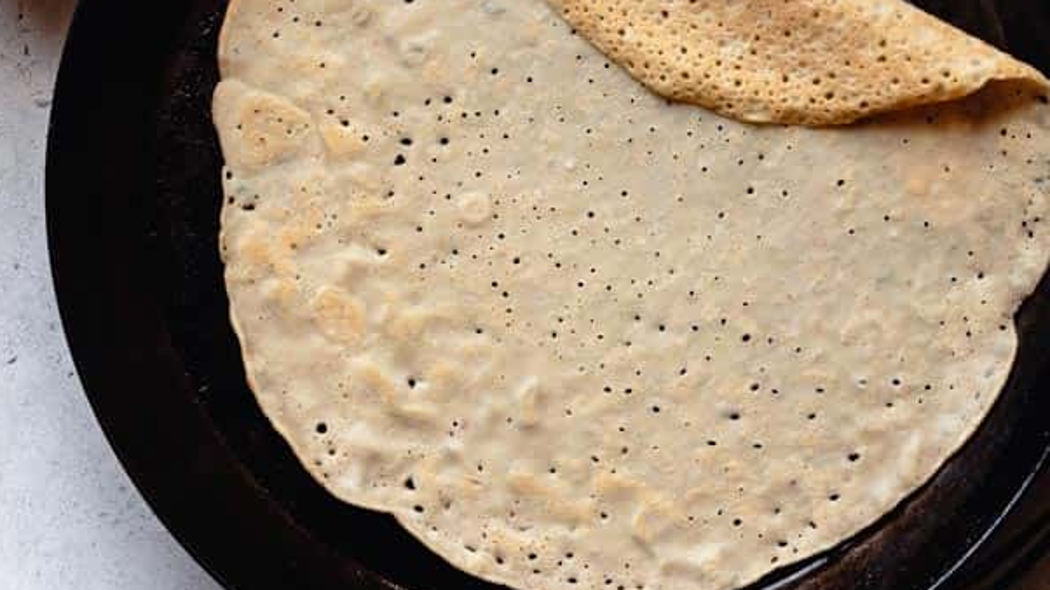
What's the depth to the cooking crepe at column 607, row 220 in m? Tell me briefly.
Around 0.565 m.
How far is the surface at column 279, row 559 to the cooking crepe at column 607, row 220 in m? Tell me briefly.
About 0.112 m, straight-line.
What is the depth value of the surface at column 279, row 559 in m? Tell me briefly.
Close to 0.568 m.
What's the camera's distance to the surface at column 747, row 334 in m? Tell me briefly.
Somewhere near 0.564 m.
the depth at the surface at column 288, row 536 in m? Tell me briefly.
Looks like 0.570 m.
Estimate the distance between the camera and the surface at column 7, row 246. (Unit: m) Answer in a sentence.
It's roughly 0.588 m from the lens.
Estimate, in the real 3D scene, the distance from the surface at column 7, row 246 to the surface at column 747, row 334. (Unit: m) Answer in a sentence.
My estimate is 0.184 m.
